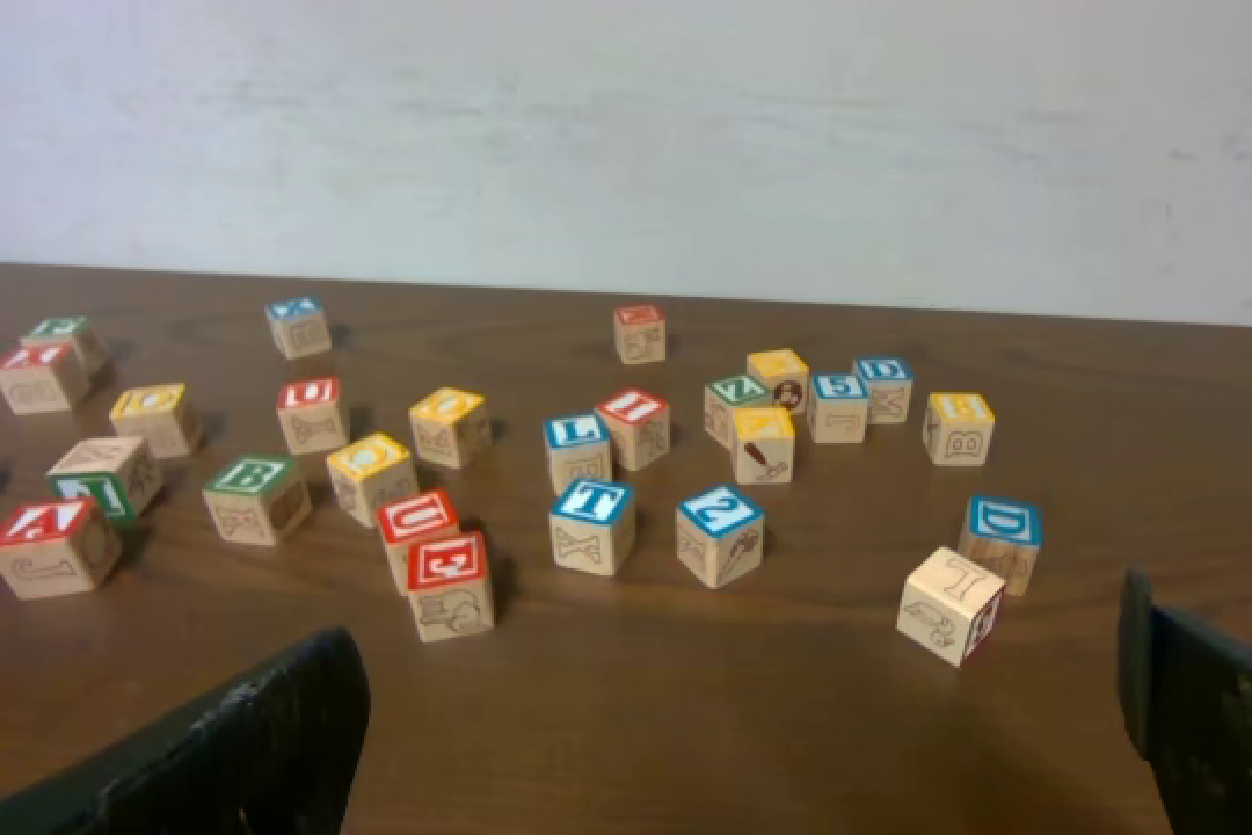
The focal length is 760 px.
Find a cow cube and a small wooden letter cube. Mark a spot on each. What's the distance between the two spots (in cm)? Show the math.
Cow cube: at (372, 467), depth ≈ 35.7 cm
Small wooden letter cube: at (56, 536), depth ≈ 31.3 cm
Gap in the image plane ≈ 11.5 cm
Depth gap = 35.7 − 31.3 = 4.4 cm
Total distance = √(gap in the image plane² + depth gap²) = √(11.5² + 4.4²) = 12.3 cm
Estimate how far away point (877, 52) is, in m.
0.521
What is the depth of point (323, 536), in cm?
36.0
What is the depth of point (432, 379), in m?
0.495
